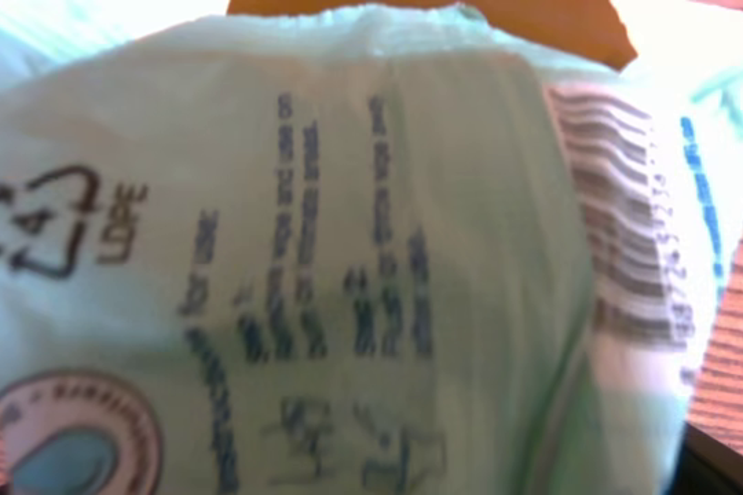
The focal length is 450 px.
The straight-line distance between the gripper tips and the packet at 347,282 is 4.1 cm.
